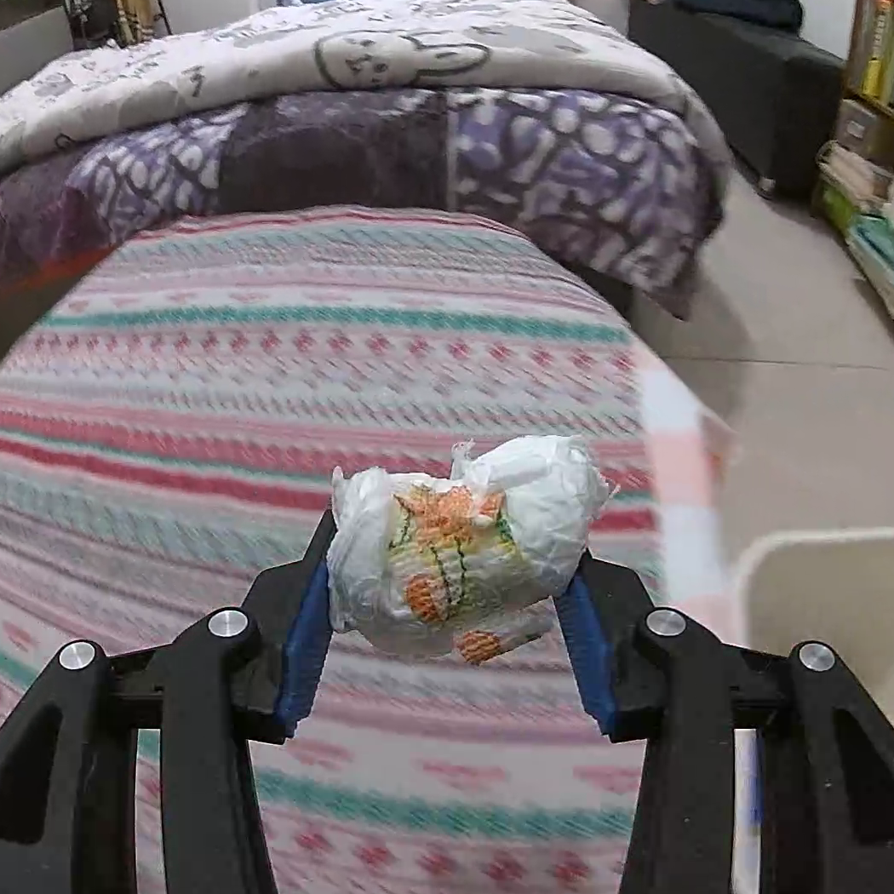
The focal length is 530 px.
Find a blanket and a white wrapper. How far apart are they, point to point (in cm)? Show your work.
Blanket: at (500, 37), depth ≈ 54.1 cm
White wrapper: at (438, 567), depth ≈ 9.2 cm
Difference in the image plane ≈ 48.1 cm
Depth difference = 54.1 − 9.2 = 44.9 cm
Distance = √(difference in the image plane² + depth difference²) = √(48.1² + 44.9²) = 65.8 cm
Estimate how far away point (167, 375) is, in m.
0.367
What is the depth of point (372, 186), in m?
0.514
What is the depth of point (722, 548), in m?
0.262
